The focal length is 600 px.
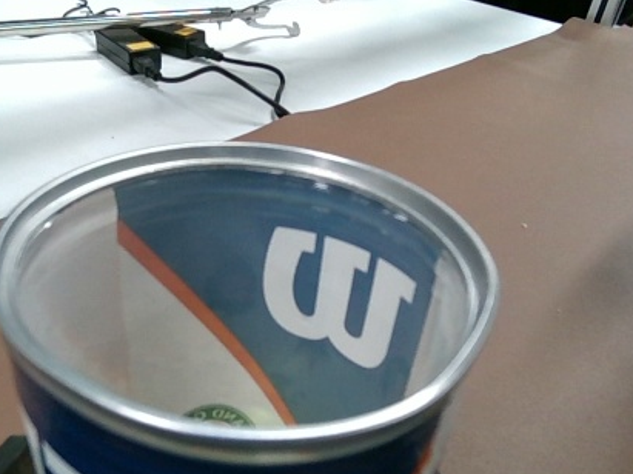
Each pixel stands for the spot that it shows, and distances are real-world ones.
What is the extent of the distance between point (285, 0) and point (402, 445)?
1097 millimetres

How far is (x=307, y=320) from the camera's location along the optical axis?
0.516 feet

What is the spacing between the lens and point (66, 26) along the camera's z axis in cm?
75.6

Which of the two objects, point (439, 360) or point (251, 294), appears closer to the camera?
point (439, 360)

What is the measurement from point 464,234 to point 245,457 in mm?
70

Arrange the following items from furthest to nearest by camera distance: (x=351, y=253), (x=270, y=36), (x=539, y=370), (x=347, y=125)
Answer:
(x=270, y=36)
(x=347, y=125)
(x=539, y=370)
(x=351, y=253)

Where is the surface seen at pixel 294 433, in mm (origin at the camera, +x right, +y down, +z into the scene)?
(-3, 28, 84)

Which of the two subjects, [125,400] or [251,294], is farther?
[251,294]

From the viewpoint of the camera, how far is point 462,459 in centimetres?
31.7

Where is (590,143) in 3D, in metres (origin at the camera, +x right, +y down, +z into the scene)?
(0.294, -0.100, 0.679)

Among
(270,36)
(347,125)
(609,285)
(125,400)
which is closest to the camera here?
(125,400)

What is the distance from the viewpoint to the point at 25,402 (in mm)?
95

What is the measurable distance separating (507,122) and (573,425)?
0.435m

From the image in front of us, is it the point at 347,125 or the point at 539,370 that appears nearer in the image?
the point at 539,370

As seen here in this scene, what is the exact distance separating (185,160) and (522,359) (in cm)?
30.3

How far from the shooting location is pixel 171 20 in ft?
2.601

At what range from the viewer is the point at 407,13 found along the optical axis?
109.4cm

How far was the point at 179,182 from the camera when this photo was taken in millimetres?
148

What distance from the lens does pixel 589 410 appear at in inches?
14.08

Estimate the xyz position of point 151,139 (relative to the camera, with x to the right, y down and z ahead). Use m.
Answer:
(-0.165, -0.098, 0.585)

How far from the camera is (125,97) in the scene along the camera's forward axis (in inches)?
25.97

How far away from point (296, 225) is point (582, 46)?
0.993m
